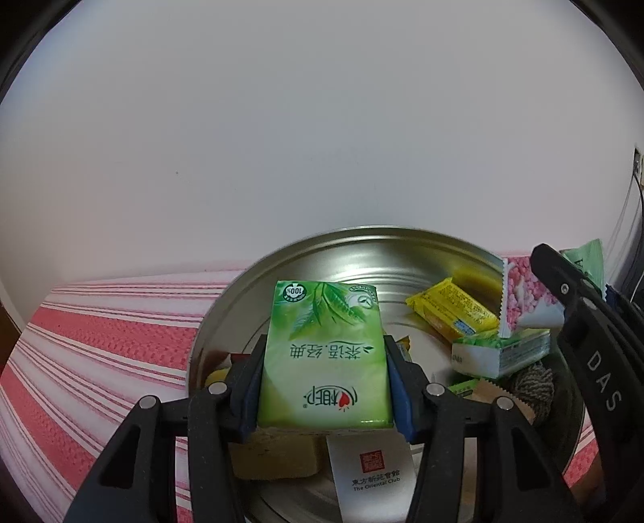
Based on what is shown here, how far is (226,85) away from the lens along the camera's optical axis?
0.207m

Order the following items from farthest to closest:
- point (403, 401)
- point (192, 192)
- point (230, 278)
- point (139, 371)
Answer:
point (230, 278) → point (192, 192) → point (139, 371) → point (403, 401)

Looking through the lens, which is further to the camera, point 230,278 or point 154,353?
point 230,278

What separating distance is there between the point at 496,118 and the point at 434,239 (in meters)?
0.218

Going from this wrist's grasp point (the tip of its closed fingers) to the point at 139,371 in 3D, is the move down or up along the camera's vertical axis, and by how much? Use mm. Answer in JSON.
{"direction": "down", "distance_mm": 67}

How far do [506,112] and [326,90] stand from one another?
0.263 meters

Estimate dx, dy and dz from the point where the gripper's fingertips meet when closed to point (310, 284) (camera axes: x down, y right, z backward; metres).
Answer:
(-0.031, -0.005, 0.011)

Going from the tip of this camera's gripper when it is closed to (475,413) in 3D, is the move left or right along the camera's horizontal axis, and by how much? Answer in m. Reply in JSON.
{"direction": "right", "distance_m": 0.052}

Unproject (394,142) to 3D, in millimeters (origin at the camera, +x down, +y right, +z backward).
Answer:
(-166, 88, -265)

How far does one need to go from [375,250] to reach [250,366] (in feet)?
0.734

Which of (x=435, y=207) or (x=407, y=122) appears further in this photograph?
(x=435, y=207)

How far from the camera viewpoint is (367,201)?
315 mm

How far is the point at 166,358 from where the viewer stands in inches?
8.62

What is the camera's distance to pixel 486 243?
36.4 centimetres

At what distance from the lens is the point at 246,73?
0.201 metres

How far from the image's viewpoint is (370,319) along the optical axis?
0.107 meters

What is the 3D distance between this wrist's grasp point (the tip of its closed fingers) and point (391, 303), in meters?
0.160

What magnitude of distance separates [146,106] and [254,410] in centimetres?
35.6

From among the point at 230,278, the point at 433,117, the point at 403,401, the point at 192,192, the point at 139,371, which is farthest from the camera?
the point at 230,278

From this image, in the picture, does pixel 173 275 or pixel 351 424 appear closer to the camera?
pixel 351 424

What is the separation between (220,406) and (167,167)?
0.318m

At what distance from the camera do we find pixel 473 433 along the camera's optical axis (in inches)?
2.39

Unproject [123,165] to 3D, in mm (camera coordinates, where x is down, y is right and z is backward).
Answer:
(-160, -284, -243)

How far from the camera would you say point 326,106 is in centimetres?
23.6

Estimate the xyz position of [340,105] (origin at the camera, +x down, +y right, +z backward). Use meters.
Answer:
(-0.197, 0.021, -0.237)

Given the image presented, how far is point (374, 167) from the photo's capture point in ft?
0.940

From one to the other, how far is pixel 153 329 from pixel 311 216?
0.254m
